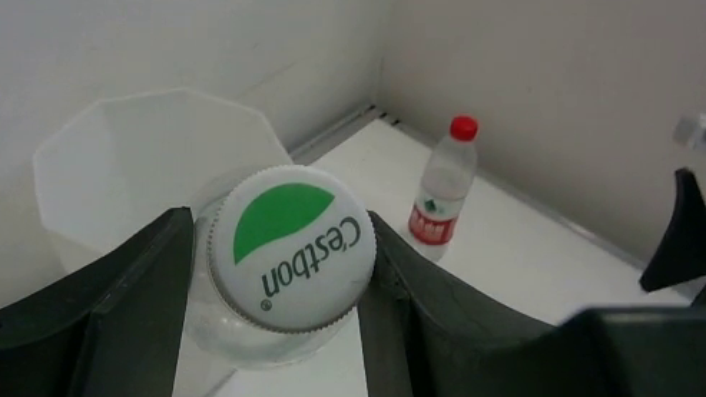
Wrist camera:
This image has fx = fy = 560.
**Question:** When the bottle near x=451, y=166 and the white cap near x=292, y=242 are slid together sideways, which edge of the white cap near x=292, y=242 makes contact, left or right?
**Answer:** Right.

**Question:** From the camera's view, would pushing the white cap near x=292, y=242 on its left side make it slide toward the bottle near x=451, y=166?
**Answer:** Yes.

